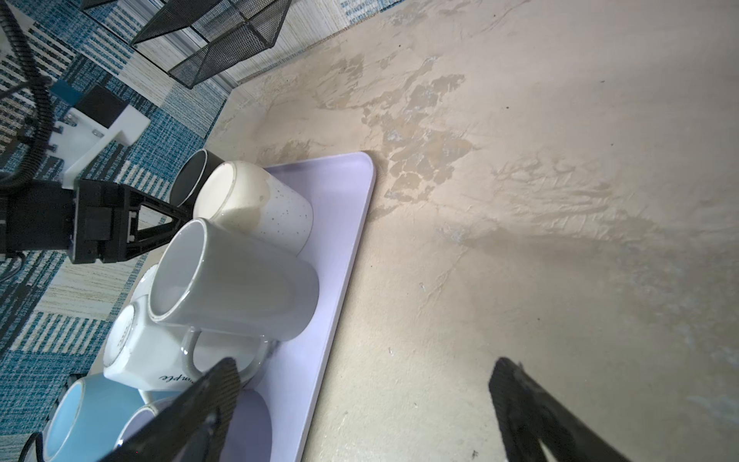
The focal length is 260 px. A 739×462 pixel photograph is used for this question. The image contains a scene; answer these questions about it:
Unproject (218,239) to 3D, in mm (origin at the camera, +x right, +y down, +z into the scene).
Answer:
(-105, 8, 187)

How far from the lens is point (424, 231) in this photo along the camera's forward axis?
8.92 inches

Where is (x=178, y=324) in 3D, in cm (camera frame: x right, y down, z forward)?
(-13.1, 6.4, 18.2)

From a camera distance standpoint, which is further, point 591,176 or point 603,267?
point 591,176

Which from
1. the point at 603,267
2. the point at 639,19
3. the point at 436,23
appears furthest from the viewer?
the point at 436,23

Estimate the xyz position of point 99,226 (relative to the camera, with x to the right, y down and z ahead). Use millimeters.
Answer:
(-234, -1, 230)

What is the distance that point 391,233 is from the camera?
9.61 inches

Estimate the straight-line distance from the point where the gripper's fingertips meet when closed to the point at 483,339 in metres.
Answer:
0.114

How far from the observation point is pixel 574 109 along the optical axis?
0.647 feet

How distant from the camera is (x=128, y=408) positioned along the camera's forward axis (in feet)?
0.762

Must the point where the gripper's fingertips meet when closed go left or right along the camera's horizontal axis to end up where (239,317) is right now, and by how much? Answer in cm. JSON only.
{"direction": "left", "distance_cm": 9.5}

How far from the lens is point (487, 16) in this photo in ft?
0.932

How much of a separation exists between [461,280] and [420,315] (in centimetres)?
3.9

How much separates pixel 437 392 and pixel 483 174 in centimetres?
16.0

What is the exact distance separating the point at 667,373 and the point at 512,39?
27.1 cm

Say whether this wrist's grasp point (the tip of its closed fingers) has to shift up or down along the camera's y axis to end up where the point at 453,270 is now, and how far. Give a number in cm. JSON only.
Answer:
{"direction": "up", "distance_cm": 2.0}

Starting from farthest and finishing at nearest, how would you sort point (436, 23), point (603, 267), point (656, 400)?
point (436, 23) → point (603, 267) → point (656, 400)

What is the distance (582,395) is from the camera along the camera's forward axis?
139 millimetres

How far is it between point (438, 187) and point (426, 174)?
0.020m

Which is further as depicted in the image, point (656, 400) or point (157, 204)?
point (157, 204)

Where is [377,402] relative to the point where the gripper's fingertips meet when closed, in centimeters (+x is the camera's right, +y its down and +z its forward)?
(1.0, 7.2, 10.0)

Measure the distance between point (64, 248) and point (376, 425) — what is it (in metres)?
0.297

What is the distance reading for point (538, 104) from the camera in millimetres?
215

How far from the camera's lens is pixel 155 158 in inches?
24.86

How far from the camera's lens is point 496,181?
0.685 ft

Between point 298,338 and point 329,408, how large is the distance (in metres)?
0.065
